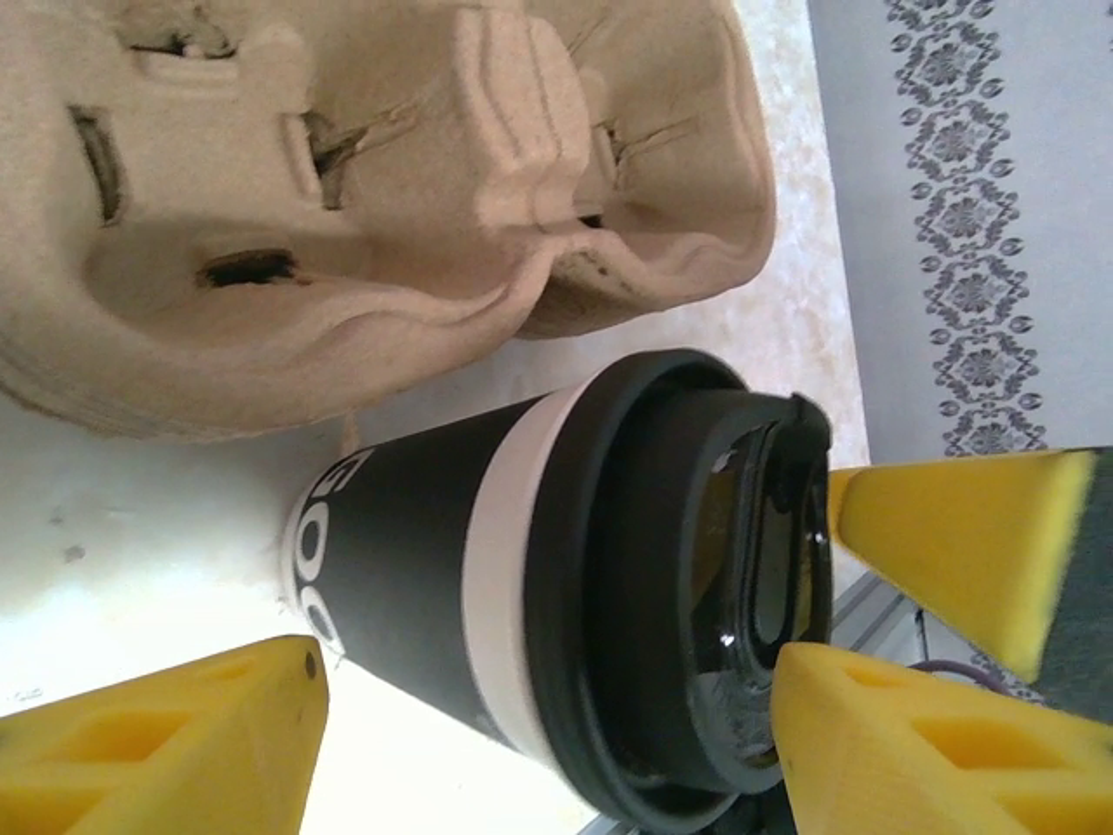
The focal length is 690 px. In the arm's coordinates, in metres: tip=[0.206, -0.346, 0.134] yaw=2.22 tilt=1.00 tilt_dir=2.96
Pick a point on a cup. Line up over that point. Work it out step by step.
Cup: pixel (470, 592)
Where the gripper would land: (526, 668)
Offset right in the picture ≈ 0.006 m, ignoring height (the point only appears left of the landing spot because of the viewpoint)
Offset up in the picture ≈ 0.009 m
Picture right, in the arm's axes = (cos(yaw), sin(yaw)) = (cos(2.22), sin(2.22)) = (-0.605, 0.797)
Picture up, in the arm's axes = (-sin(yaw), cos(yaw)) = (-0.797, -0.605)
Move = offset right · picture right + offset up · picture up = 0.006 · (-0.605, 0.797) + 0.009 · (-0.797, -0.605) = (-0.011, -0.001) m
Goal = tip + move = (0.206, -0.346) + (-0.011, -0.001) = (0.195, -0.347) m
Length of the move = √((-0.011)² + (-0.001)²) = 0.011 m
Lined up before the move (within 0.02 m)? 0.011 < 0.02, so yes
